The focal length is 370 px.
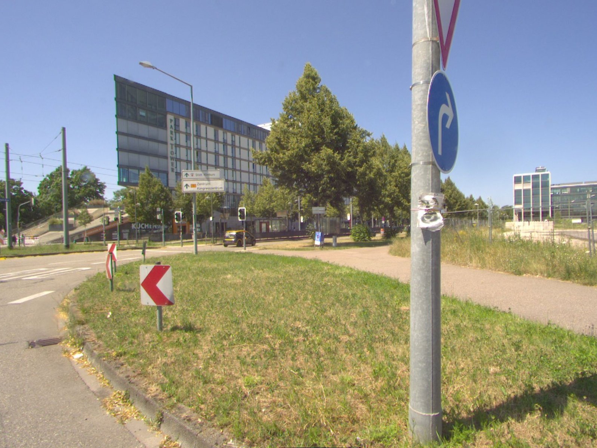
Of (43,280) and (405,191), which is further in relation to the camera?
(405,191)

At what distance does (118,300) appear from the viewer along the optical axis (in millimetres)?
6737

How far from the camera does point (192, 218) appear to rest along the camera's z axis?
6973cm

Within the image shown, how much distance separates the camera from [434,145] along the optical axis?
7.05 ft

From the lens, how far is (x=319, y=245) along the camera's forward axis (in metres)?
26.4

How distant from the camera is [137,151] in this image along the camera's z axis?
7227 cm

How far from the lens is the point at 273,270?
477 inches

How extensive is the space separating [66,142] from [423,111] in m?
31.4

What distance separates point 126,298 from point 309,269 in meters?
6.32

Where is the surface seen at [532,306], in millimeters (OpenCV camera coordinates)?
(4249, 1443, 6452)

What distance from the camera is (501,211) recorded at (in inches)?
481

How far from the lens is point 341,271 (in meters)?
12.0

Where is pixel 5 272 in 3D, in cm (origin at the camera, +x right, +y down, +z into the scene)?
(-1051, 168, 1362)

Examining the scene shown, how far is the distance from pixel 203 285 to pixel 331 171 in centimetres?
2002

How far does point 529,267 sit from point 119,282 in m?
10.9

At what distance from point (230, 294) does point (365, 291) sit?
283 centimetres

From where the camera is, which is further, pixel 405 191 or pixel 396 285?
pixel 405 191

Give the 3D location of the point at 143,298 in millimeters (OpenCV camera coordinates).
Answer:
(-2944, 1373, 7084)

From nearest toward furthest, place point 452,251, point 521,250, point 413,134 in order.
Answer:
point 413,134, point 521,250, point 452,251

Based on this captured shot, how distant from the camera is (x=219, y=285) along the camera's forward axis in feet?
29.7

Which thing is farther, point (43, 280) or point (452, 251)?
point (452, 251)

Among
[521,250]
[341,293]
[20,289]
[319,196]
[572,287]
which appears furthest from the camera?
[319,196]

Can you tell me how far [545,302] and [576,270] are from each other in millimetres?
2720
